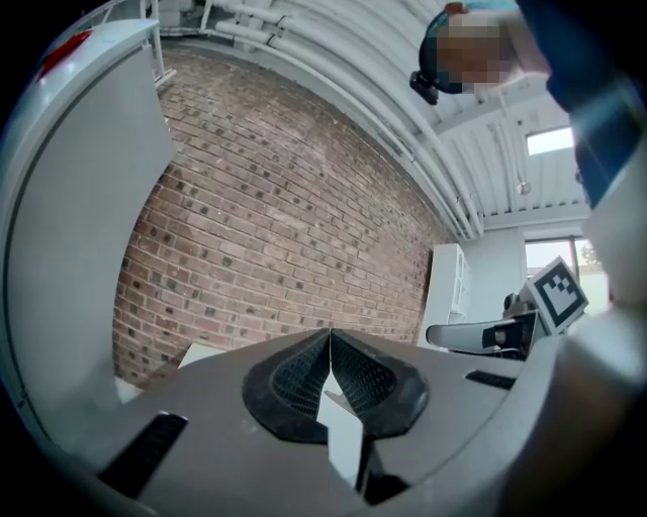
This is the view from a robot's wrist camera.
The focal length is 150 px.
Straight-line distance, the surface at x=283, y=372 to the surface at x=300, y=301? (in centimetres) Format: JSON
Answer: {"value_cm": 72.6}
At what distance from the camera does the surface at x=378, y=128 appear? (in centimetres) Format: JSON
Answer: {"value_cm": 111.1}
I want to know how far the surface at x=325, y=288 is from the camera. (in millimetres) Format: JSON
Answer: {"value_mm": 831}
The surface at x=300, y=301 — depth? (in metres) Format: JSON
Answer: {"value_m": 0.757}
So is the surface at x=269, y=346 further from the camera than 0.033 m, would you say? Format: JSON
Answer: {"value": true}
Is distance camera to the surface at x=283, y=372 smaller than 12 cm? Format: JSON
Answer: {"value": true}
